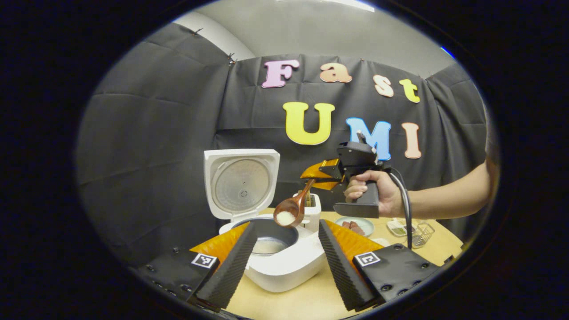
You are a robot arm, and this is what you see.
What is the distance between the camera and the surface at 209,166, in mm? 333 millimetres
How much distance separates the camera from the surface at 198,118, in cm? 81.5 centimetres
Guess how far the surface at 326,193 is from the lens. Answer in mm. 945 millimetres
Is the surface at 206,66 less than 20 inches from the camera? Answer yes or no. no
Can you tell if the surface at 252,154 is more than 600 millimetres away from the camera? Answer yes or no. no
